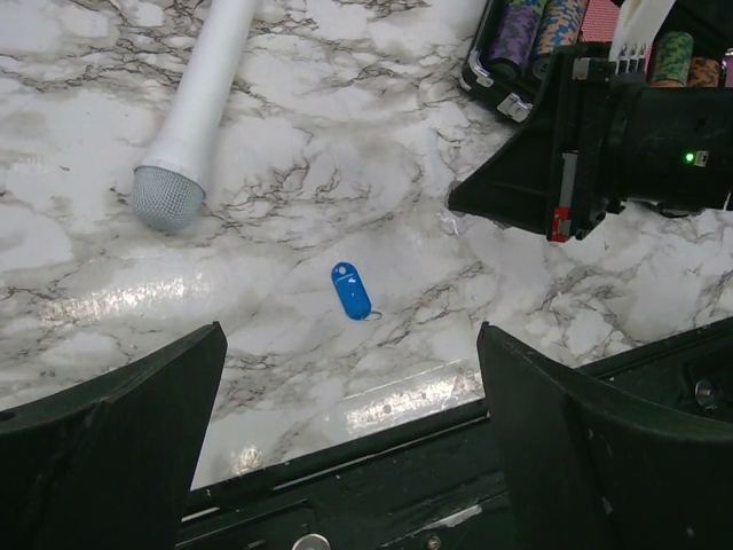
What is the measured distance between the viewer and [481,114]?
439mm

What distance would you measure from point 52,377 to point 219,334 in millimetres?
222

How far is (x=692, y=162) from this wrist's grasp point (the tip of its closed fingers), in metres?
0.179

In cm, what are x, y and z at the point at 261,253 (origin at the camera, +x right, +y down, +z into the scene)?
(-8.4, -2.1, 35.0)

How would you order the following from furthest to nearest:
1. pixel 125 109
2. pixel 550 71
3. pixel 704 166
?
pixel 125 109
pixel 550 71
pixel 704 166

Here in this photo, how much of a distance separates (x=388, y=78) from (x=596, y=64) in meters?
0.242

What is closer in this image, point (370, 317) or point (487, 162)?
point (487, 162)

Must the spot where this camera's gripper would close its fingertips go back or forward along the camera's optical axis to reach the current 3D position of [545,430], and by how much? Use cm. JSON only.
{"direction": "back", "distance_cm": 5.3}

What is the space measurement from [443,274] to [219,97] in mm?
230

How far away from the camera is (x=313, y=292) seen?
358 millimetres

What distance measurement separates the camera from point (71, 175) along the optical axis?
0.315 metres

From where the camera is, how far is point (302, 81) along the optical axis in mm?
383

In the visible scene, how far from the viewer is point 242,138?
35.9 centimetres

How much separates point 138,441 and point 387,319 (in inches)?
11.34

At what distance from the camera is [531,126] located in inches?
9.92

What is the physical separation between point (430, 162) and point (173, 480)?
1.166ft

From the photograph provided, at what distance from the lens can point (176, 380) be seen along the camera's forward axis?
113 mm

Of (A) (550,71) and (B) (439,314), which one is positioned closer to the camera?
(A) (550,71)

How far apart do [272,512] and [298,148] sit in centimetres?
28.2

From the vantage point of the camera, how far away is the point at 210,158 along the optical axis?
0.321m

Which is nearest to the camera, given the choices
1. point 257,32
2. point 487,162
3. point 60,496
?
point 60,496

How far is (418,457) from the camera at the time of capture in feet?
1.204

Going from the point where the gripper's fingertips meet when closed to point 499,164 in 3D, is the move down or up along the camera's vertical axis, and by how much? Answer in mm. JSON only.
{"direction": "up", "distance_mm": 91}

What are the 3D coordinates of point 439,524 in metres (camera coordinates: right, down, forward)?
(0.056, 0.197, 0.360)

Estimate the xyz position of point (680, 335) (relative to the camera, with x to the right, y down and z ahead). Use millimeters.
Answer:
(337, 59, 481)

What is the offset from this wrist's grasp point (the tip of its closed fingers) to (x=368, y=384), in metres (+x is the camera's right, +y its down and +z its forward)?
(0.005, 0.065, 0.213)

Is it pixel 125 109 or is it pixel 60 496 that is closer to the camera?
pixel 60 496
